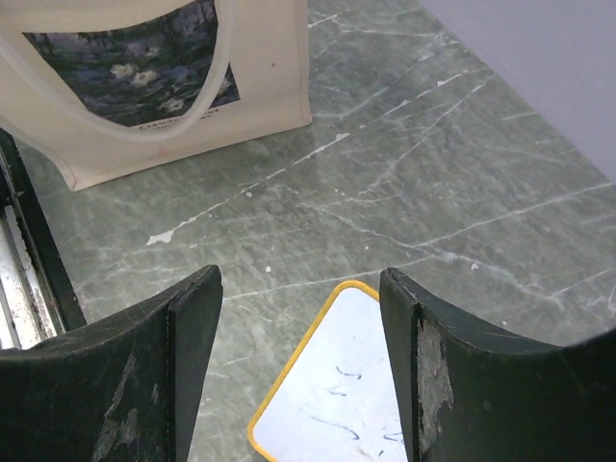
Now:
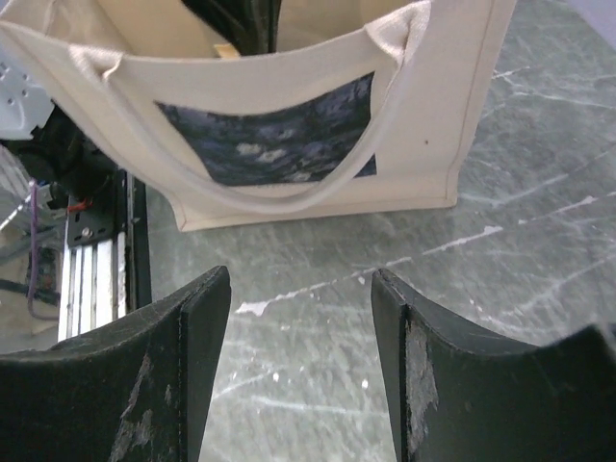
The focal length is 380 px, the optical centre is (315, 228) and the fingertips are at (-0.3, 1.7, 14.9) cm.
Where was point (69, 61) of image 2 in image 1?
out of view
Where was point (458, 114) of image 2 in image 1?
[291, 35]
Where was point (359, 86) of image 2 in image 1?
[204, 7]
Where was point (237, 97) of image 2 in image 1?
[101, 11]
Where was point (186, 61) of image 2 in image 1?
out of view
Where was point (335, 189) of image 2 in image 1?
[209, 121]
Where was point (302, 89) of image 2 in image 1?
[156, 1]
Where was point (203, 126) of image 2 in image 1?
[77, 52]
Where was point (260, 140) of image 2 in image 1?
[130, 57]
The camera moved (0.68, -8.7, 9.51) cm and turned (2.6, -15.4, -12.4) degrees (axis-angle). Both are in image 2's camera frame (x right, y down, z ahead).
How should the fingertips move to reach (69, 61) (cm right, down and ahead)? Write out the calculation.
In image 1: out of view, so can't triangulate
Depth by eye ≈ 24.8 cm
Right of the camera ≈ -16.3 cm
Down from the camera ≈ -11.1 cm
From the fingertips = (right, down, depth) − fingertips = (-16.3, -11.1, 24.8) − (-0.3, 1.7, 14.9) = (-16.0, -12.8, 9.9) cm
Between the fingers? no
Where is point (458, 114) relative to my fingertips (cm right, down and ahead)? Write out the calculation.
In image 1: (291, 35)
Lens distortion: small
Without the rotation = (291, 35) rotated by (-2.6, 15.4, 12.4) degrees = (434, 61)
Parallax in y = 61 − 114 = -53 px
Pixels from centre = 61 − 228 = -167 px
Depth = (focal length × move down − pixels from centre × move ahead) ÷ parallax = (380 × (-8.7) − (-167) × 9.51) ÷ (-53) = (-3306 − (-1588.17)) ÷ (-53) = -1717.83 ÷ (-53) = 32.4 cm
Right of the camera ≈ 12.4 cm
Down from the camera ≈ -9.9 cm
From the fingertips = (right, down, depth) − fingertips = (12.4, -9.9, 32.4) − (-0.3, 1.7, 14.9) = (12.7, -11.6, 17.5) cm
Between the fingers? no
